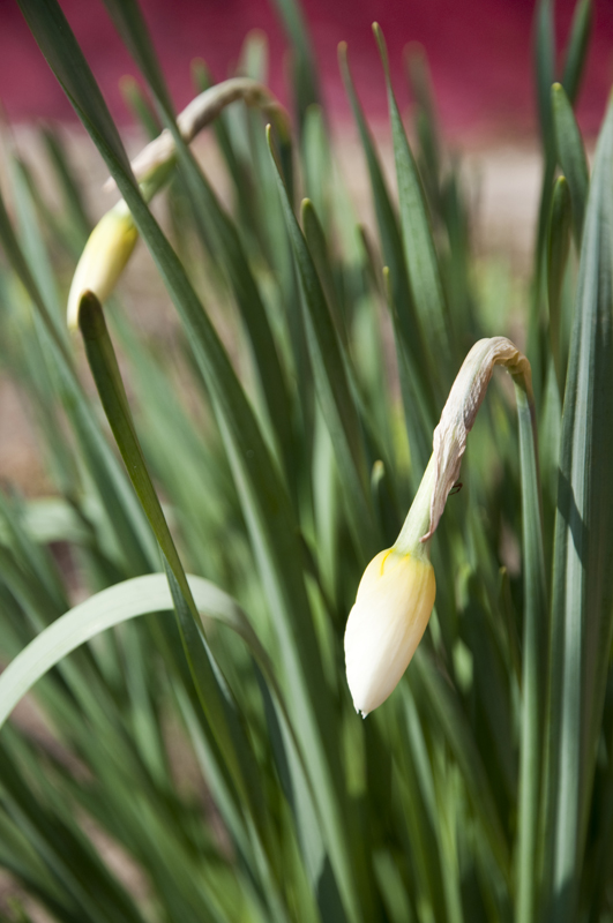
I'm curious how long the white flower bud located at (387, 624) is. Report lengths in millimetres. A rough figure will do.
28 mm.
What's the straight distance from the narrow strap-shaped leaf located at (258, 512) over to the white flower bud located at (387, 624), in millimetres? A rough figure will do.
62 mm.
